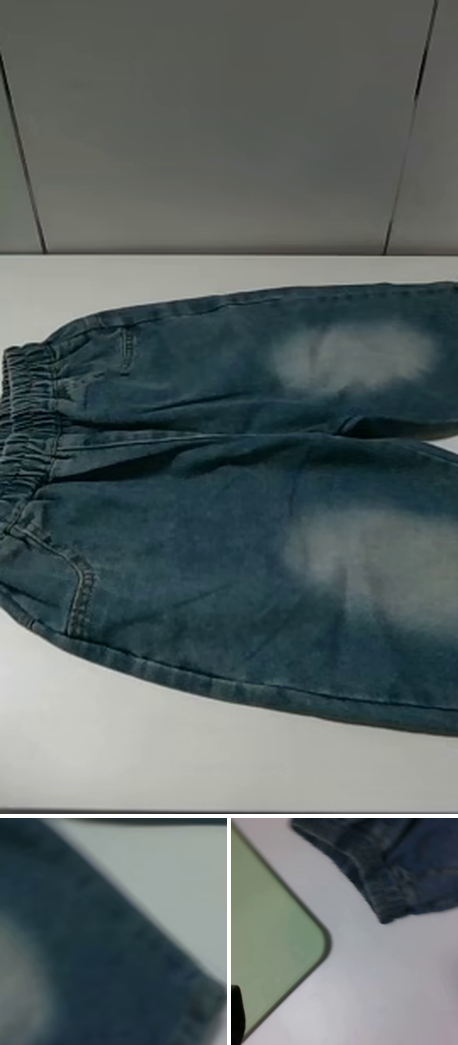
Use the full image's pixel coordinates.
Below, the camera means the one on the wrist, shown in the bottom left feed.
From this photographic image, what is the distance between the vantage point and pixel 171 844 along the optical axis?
44.5 cm

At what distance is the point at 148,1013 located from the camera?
40.3 centimetres

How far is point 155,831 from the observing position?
0.45m

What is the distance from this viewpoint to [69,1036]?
1.291 feet

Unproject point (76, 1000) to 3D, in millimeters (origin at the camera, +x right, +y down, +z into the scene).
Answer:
(-22, 41, 401)

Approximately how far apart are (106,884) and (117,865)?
0.02 meters

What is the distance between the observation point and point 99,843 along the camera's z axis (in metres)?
0.44

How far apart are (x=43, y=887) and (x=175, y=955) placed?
0.09 meters

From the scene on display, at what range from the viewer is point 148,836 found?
0.45m

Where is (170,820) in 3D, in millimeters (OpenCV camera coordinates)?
(39, -75, 449)

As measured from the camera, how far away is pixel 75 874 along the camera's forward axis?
42.6cm

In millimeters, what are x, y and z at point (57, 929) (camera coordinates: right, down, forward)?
(-34, -1, 414)

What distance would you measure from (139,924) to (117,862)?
0.150ft

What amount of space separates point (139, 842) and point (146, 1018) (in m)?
0.12

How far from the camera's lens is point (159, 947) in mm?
417

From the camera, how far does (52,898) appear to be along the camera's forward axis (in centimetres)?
42.0
